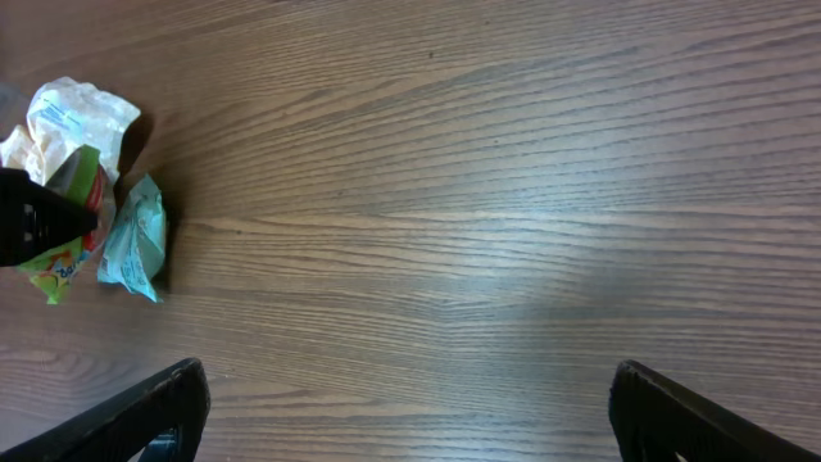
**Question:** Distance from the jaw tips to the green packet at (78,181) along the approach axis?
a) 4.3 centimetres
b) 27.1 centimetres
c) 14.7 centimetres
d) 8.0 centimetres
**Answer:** b

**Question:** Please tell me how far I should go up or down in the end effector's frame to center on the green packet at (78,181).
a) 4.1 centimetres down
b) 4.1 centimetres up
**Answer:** a

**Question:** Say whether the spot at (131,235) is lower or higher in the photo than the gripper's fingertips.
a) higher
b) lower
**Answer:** a

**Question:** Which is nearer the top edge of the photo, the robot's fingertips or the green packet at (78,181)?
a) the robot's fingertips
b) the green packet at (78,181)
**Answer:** b

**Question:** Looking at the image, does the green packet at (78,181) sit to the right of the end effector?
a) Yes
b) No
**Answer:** b

